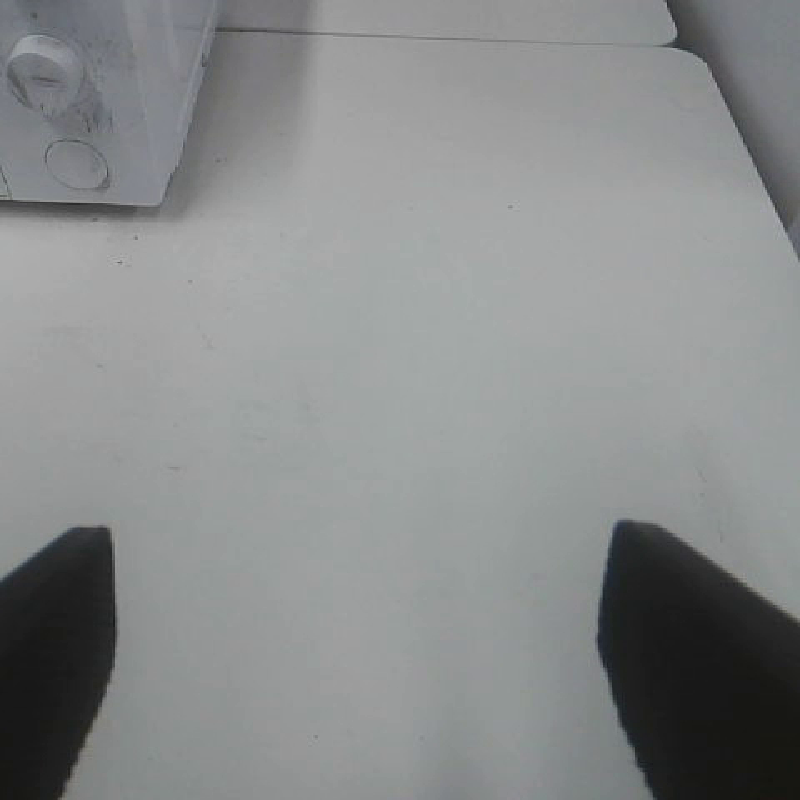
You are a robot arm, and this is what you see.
the microwave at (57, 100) vertical misalignment, end effector frame - 4.6 cm up
the microwave approach depth from the fingertips - 36.4 cm
left or right from the gripper to the microwave - Left
